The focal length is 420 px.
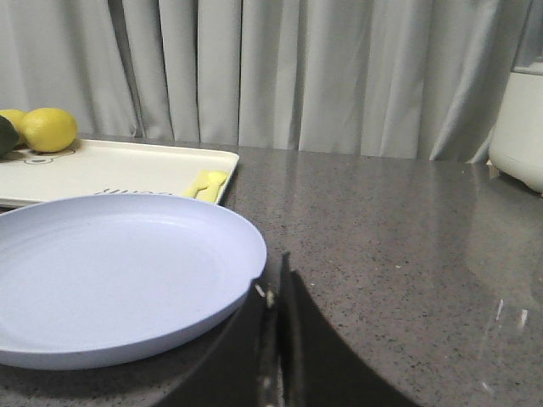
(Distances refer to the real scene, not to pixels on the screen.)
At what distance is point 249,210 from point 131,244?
145mm

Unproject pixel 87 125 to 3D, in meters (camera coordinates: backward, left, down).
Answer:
(-0.775, 0.334, -0.127)

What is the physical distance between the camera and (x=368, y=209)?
19.76 inches

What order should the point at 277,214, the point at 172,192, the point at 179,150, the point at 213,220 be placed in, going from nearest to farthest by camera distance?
the point at 213,220 < the point at 277,214 < the point at 172,192 < the point at 179,150

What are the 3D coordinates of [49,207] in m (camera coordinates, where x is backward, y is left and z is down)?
(-0.369, 0.192, 0.012)

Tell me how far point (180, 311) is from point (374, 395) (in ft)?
0.769

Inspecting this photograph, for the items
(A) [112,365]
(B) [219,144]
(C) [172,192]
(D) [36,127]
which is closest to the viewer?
(A) [112,365]

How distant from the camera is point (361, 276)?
0.348 m

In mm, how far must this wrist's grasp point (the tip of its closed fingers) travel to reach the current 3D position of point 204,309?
177

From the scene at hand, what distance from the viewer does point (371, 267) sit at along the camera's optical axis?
36.3 centimetres

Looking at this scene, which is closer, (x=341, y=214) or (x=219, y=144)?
(x=341, y=214)

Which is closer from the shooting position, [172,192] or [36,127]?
[172,192]

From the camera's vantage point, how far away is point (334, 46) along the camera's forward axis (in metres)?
0.679

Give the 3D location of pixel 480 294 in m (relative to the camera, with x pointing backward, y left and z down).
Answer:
(-0.334, -0.168, 0.080)

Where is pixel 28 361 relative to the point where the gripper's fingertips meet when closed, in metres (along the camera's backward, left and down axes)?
(-0.086, 0.119, 0.049)

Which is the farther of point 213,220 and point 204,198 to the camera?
point 204,198

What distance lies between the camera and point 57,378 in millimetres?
225

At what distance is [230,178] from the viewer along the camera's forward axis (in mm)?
578

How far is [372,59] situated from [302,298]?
2.206 feet

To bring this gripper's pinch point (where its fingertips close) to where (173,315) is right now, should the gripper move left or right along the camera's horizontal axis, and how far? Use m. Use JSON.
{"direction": "left", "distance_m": 0.065}

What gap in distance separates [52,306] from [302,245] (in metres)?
0.212

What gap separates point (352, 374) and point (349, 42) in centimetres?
68.9

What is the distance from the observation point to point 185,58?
72.3 cm

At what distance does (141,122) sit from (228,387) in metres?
0.761

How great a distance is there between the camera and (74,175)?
0.537 meters

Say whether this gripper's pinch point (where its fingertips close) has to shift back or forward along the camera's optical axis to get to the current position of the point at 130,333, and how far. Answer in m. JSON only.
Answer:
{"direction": "forward", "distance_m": 0.141}

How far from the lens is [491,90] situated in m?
0.701
